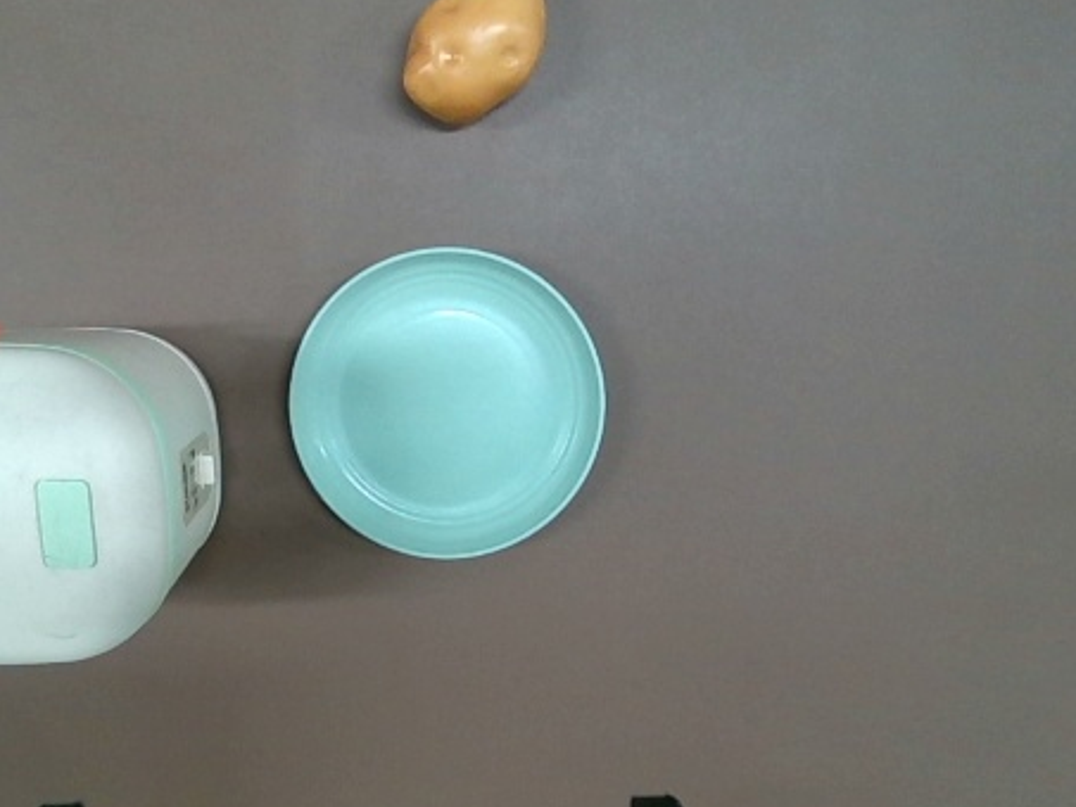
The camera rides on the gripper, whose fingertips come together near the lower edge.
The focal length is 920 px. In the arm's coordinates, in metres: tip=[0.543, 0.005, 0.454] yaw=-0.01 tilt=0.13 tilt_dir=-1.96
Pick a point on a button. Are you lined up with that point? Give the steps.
Button: pixel (65, 502)
Going straight down, the gripper lands at: (446, 385)
Offset right in the image ≈ -0.176 m
Offset up in the image ≈ -0.025 m
Image right, in the arm's axes = (cos(yaw), sin(yaw)) = (cos(-0.01), sin(-0.01)) = (1.000, -0.010)
Image up, in the arm's axes = (-sin(yaw), cos(yaw)) = (0.010, 1.000)
Move = offset right · image right + offset up · image up = -0.176 · (1.000, -0.010) + (-0.025) · (0.010, 1.000) = (-0.176, -0.023) m
Target = tip + move = (0.543, 0.005) + (-0.176, -0.023) = (0.367, -0.018) m
Length of the move = √((-0.176)² + (-0.023)²) = 0.177 m
Lined up (within 0.02 m)? 0.177 ≥ 0.02, so no
